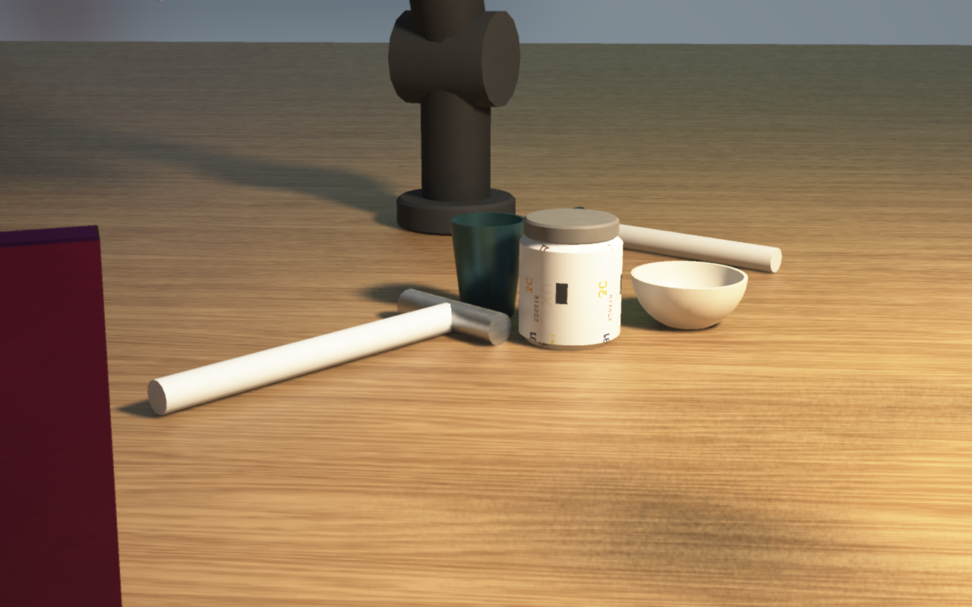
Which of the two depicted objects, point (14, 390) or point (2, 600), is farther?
point (2, 600)

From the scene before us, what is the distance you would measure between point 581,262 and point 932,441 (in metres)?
0.292

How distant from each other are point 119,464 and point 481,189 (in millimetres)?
736

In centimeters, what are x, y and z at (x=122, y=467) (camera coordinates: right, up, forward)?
(-22.1, -10.0, 71.4)

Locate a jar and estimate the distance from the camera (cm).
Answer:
(570, 278), 91.7 cm

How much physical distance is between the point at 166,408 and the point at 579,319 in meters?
0.325

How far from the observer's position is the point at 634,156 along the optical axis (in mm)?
1960

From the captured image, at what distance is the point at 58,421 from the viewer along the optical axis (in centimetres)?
44.6

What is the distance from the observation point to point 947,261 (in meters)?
1.235

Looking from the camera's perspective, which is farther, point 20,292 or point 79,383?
point 79,383

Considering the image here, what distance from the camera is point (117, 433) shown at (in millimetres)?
767

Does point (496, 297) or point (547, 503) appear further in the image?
point (496, 297)

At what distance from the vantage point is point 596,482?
0.693 metres

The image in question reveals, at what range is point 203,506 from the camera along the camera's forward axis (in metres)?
0.661

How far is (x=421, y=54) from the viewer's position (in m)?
1.325

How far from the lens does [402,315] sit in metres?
0.944

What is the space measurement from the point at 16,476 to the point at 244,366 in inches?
14.68

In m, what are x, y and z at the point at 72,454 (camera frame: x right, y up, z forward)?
(-0.162, -0.059, 0.460)

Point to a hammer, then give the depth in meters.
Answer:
[329, 350], 0.881 meters
